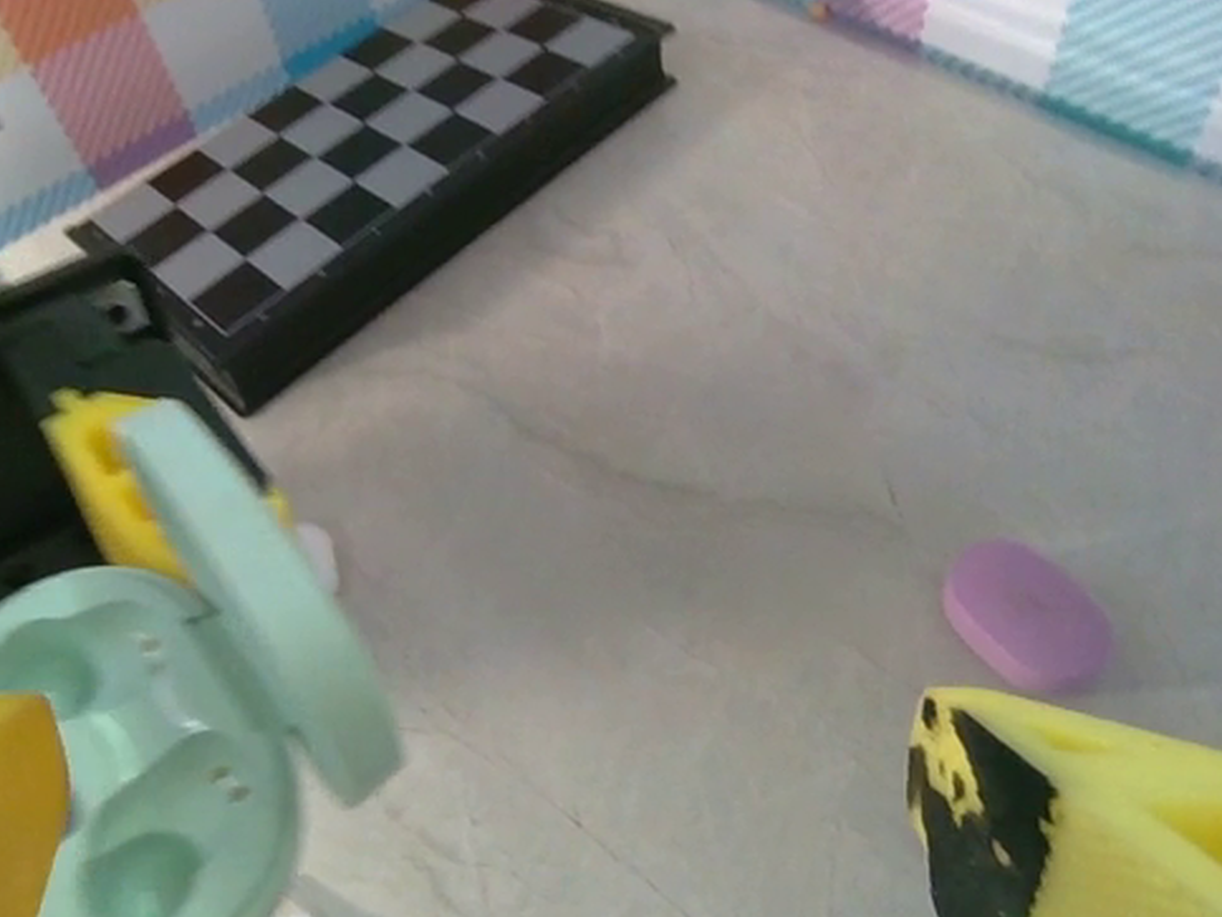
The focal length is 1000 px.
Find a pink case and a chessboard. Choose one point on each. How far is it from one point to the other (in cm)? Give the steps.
Pink case: pixel (1021, 612), depth ≈ 36.1 cm
Chessboard: pixel (332, 195), depth ≈ 57.3 cm
Difference in the image plane ≈ 33.9 cm
Depth difference = 57.3 - 36.1 = 21.2 cm
Total distance = √(difference in the image plane² + depth difference²) = √(33.9² + 21.2²) = 40.0 cm
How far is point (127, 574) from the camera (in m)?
0.15
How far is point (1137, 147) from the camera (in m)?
0.55
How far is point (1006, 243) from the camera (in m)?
0.51
